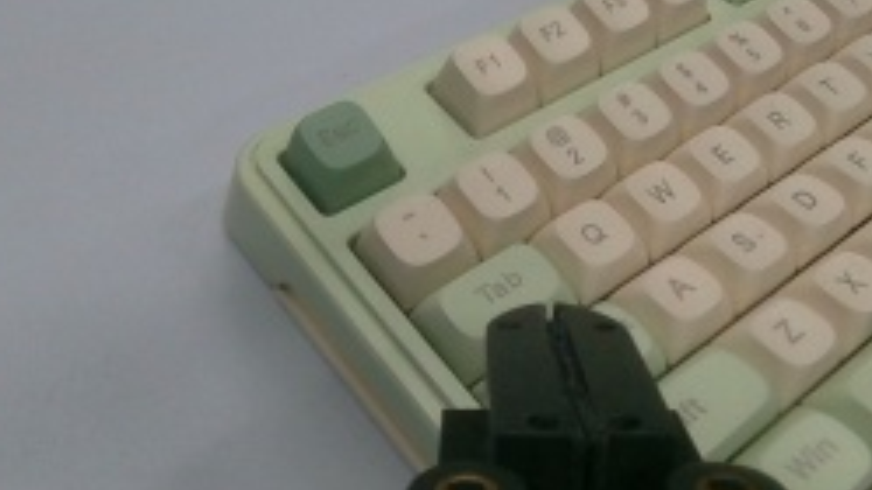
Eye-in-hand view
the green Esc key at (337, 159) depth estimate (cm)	15
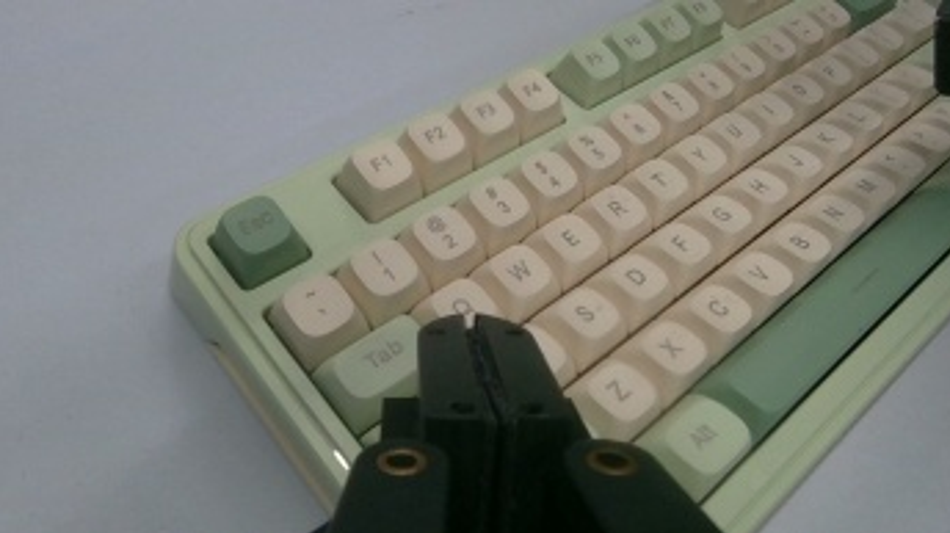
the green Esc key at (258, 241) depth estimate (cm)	14
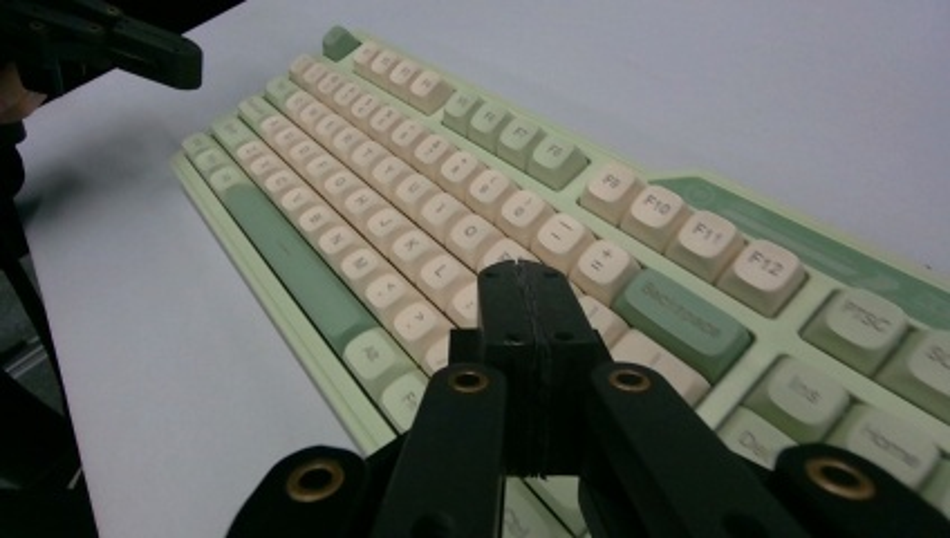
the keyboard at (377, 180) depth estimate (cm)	21
